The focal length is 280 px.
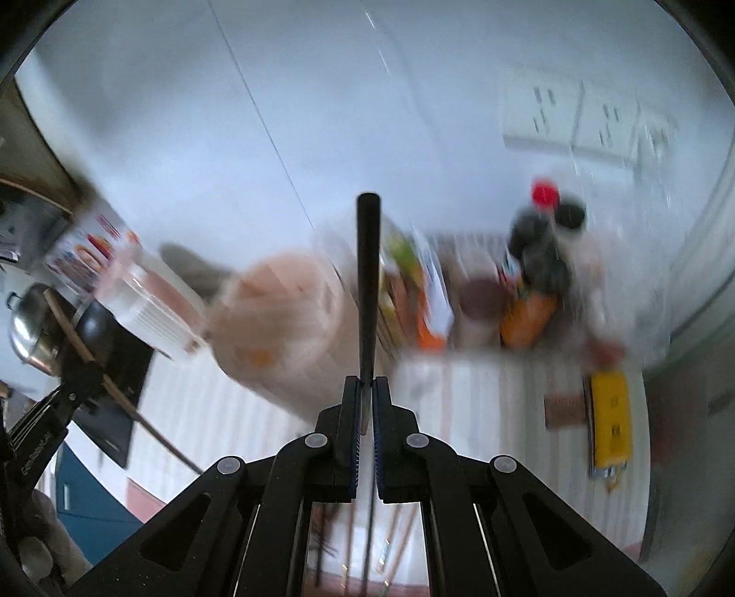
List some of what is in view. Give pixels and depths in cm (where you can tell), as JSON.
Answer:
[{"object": "holder", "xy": [280, 321], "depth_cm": 24.3}, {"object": "black chopstick", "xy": [368, 284]}]

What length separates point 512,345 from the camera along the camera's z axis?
0.358 meters

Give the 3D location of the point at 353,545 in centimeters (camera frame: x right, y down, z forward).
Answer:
(-1.8, 30.5, 27.6)

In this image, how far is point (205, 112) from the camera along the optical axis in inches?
9.47

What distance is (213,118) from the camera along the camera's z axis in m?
0.251

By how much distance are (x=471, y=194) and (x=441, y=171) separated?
5.3 centimetres

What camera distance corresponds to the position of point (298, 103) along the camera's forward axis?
9.55 inches

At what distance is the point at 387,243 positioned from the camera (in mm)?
332

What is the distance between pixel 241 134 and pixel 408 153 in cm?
20.8

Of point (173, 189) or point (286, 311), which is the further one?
point (173, 189)

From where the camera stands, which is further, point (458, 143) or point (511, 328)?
point (511, 328)

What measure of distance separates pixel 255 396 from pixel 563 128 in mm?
569

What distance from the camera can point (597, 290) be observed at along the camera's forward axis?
0.766 feet

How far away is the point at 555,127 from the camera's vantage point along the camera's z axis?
217 millimetres

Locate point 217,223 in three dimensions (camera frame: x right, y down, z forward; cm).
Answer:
(-25.5, -15.1, 41.5)

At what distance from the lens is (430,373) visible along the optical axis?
38.3cm

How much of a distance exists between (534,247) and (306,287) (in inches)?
9.76
